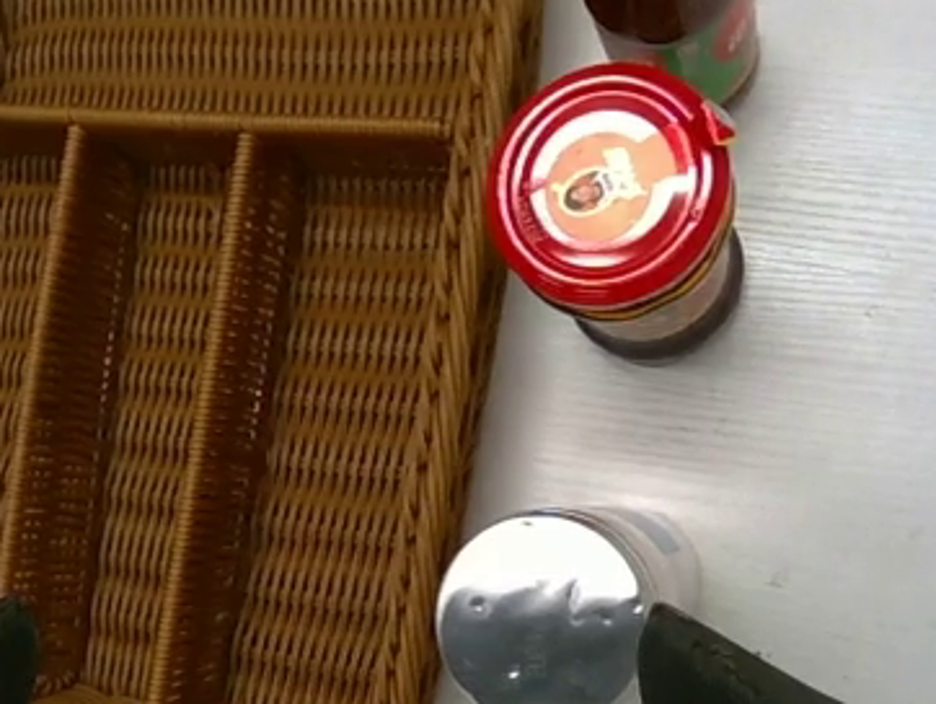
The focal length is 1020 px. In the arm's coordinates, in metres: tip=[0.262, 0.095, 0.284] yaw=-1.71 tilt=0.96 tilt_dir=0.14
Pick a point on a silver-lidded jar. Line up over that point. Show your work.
Silver-lidded jar: pixel (552, 591)
Where the gripper would land: (533, 579)
Gap right in the image: about 0.005 m
Gap up in the image: about -0.003 m
Image right, in the arm's axes = (cos(yaw), sin(yaw)) = (cos(-1.71), sin(-1.71)) = (-0.139, -0.990)
Image up, in the arm's axes = (-sin(yaw), cos(yaw)) = (0.990, -0.139)
Move = gap right * image right + gap up * image up = 0.005 * (-0.139, -0.990) + (-0.003) * (0.990, -0.139) = (-0.004, -0.005) m
Target = tip + move = (0.262, 0.095) + (-0.004, -0.005) = (0.258, 0.090) m
Distance to move = sqrt((-0.004)^2 + (-0.005)^2) = 0.006 m
Lined up before the move (within 0.02 m)? 0.006 < 0.02, so yes
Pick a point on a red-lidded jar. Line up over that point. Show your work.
Red-lidded jar: pixel (611, 185)
Where the gripper would land: (533, 579)
Gap right in the image: about 0.019 m
Gap up in the image: about 0.105 m
Image right, in the arm's axes = (cos(yaw), sin(yaw)) = (cos(-1.71), sin(-1.71)) = (-0.139, -0.990)
Image up, in the arm's axes = (-sin(yaw), cos(yaw)) = (0.990, -0.139)
Move = gap right * image right + gap up * image up = 0.019 * (-0.139, -0.990) + 0.105 * (0.990, -0.139) = (0.101, -0.033) m
Target = tip + move = (0.262, 0.095) + (0.101, -0.033) = (0.363, 0.062) m
Distance to move = sqrt(0.101^2 + (-0.033)^2) = 0.106 m
Lined up before the move (within 0.02 m)? 0.106 >= 0.02, so no
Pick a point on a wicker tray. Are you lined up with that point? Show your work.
Wicker tray: pixel (184, 288)
Where the gripper would land: (533, 579)
Gap right in the image: about -0.197 m
Gap up in the image: about 0.123 m
Image right, in the arm's axes = (cos(yaw), sin(yaw)) = (cos(-1.71), sin(-1.71)) = (-0.139, -0.990)
Image up, in the arm's axes = (-sin(yaw), cos(yaw)) = (0.990, -0.139)
Move = gap right * image right + gap up * image up = -0.197 * (-0.139, -0.990) + 0.123 * (0.990, -0.139) = (0.149, 0.178) m
Target = tip + move = (0.262, 0.095) + (0.149, 0.178) = (0.411, 0.273) m
Distance to move = sqrt(0.149^2 + 0.178^2) = 0.232 m
Lined up (within 0.02 m)? 0.232 >= 0.02, so no
